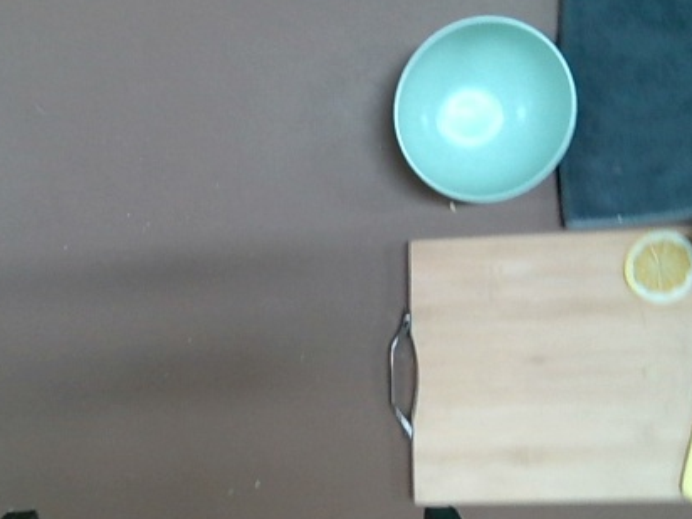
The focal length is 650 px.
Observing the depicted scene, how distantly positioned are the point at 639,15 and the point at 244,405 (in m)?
0.456

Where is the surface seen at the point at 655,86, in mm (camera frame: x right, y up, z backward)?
(245, 138, -550)

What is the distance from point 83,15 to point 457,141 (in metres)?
0.326

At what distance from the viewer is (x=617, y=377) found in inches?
22.60

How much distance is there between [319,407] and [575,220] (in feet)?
0.879

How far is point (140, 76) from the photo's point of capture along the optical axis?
0.533m

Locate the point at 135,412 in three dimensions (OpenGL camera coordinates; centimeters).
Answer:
(-19.3, -14.0, -57.3)

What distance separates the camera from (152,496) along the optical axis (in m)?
0.585

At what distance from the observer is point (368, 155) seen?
55.1 centimetres

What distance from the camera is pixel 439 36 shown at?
49.1 centimetres

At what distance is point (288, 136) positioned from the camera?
0.546 meters

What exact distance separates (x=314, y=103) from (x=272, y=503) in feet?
1.182

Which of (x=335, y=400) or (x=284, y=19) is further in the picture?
(x=335, y=400)

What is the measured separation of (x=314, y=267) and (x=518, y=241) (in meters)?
0.170

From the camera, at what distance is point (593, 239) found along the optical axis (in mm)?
558

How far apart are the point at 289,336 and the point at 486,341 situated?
0.168 metres

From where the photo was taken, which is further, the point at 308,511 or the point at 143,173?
the point at 308,511

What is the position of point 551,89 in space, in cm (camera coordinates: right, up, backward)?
(15.3, 12.7, -51.1)

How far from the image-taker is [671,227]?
22.30 inches

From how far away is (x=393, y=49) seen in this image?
540 mm

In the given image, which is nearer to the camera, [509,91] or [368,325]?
[509,91]
